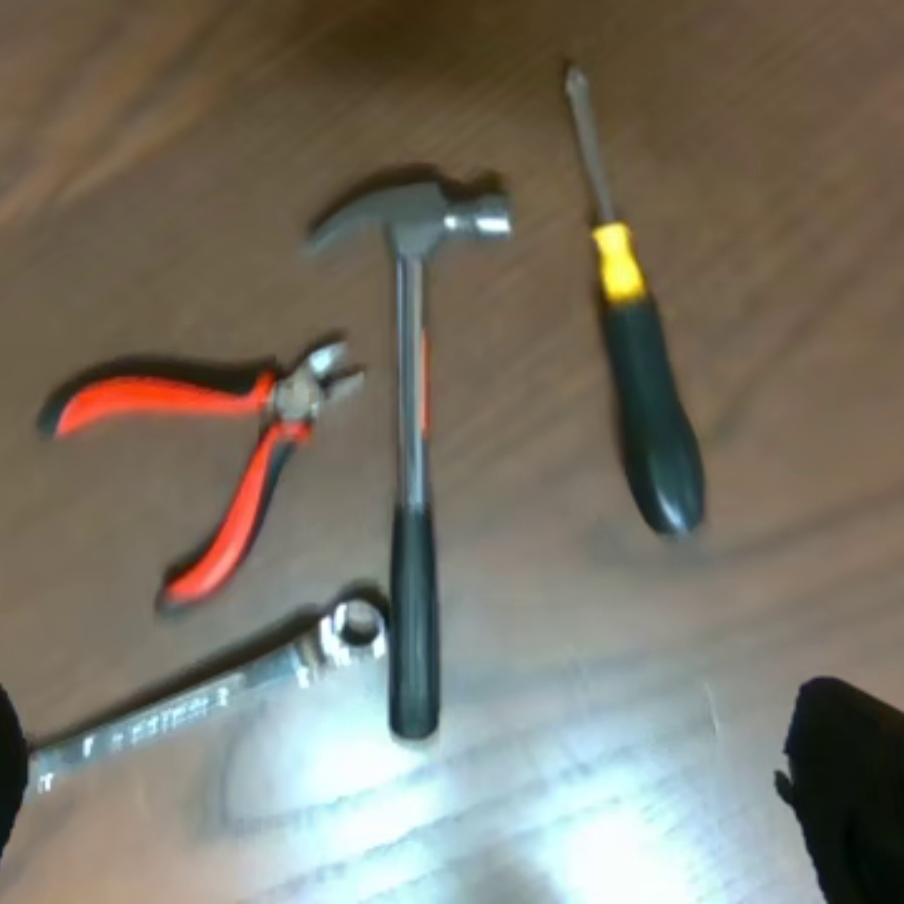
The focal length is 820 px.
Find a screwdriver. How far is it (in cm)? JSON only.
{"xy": [656, 428], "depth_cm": 25.1}
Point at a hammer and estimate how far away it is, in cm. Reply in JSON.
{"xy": [423, 209], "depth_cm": 25.1}
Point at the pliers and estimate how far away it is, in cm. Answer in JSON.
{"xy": [136, 385], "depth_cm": 26.7}
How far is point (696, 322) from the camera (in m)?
0.262
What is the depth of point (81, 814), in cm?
29.8
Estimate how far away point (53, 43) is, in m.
0.268
